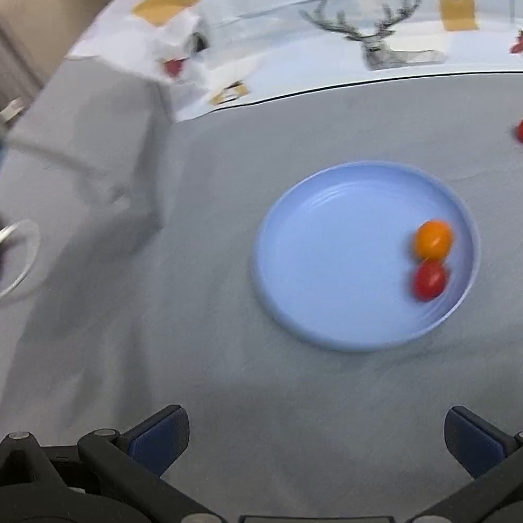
If you moved each item into the custom-cut foam slot meant for the other, which would drop in easily, the orange fruit located at <434, 236> or the blue plate located at <335, 263>?
Answer: the orange fruit
Suppose a drawer is sized exactly for the orange fruit located at <434, 236>. Could the blue plate located at <335, 263> go in it?
Answer: no
